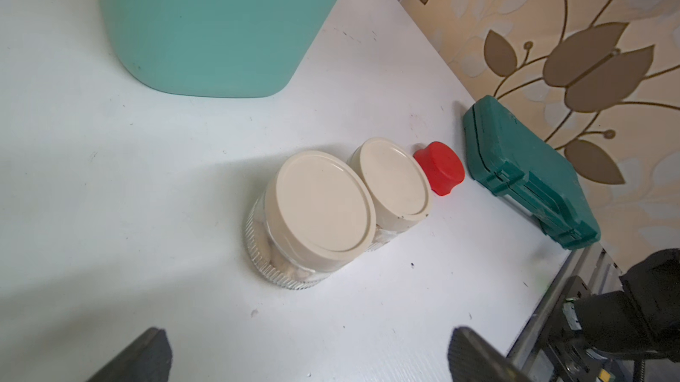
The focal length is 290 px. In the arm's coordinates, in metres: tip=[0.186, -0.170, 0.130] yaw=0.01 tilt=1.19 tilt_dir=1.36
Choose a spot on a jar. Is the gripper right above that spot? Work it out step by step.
Jar: pixel (312, 217)
Spot straight below the gripper: (219, 377)
Offset right in the image ≈ 0.026 m
Offset up in the image ≈ 0.078 m
Image right, in the arm's axes = (cos(yaw), sin(yaw)) = (cos(0.01), sin(0.01)) = (1.000, 0.010)
Image up, in the arm's axes = (-sin(yaw), cos(yaw)) = (-0.010, 1.000)
Move = offset right · image right + offset up · image up = 0.026 · (1.000, 0.010) + 0.078 · (-0.010, 1.000) = (0.025, 0.078) m
New position = tip + move = (0.186, -0.170) + (0.025, 0.078) = (0.211, -0.092) m
Distance to move = √(0.025² + 0.078²) = 0.082 m
Lined up (within 0.02 m)? 0.082 ≥ 0.02, so no
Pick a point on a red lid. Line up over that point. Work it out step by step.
Red lid: pixel (440, 162)
Spot straight below the gripper: (219, 377)
Offset right in the image ≈ 0.239 m
Offset up in the image ≈ 0.234 m
Image right, in the arm's axes = (cos(yaw), sin(yaw)) = (cos(0.01), sin(0.01)) = (1.000, 0.010)
Image up, in the arm's axes = (-sin(yaw), cos(yaw)) = (-0.010, 1.000)
Move = offset right · image right + offset up · image up = 0.239 · (1.000, 0.010) + 0.234 · (-0.010, 1.000) = (0.237, 0.236) m
New position = tip + move = (0.186, -0.170) + (0.237, 0.236) = (0.423, 0.066) m
Distance to move = √(0.237² + 0.236²) = 0.334 m
Already lined up (within 0.02 m)? 0.334 ≥ 0.02, so no
